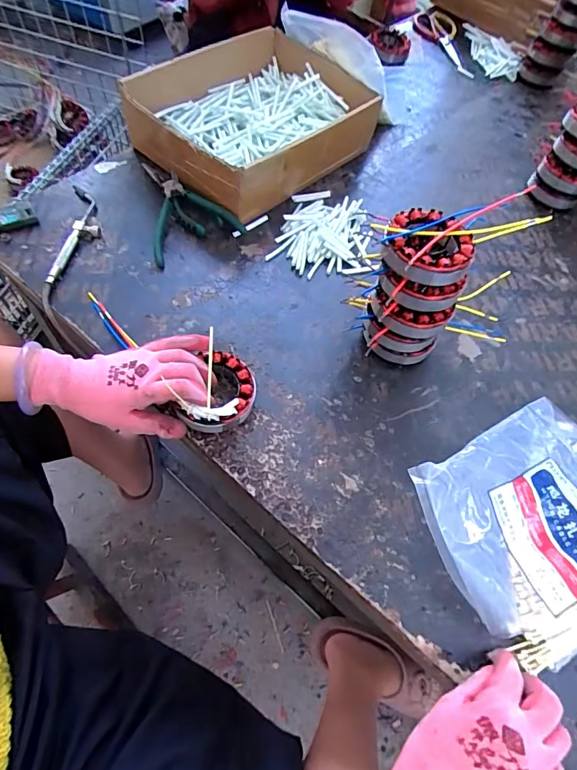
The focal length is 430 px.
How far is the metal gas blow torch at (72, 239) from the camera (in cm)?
56.4
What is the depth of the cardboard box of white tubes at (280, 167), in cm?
67.2
